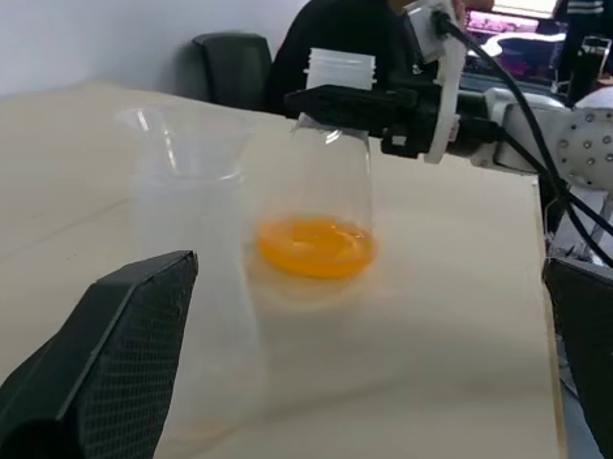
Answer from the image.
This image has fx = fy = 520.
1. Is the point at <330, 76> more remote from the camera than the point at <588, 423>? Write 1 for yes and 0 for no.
1
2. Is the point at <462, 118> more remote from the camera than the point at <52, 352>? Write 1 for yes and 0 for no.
1
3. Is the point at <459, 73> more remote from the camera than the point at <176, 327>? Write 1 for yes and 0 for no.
1
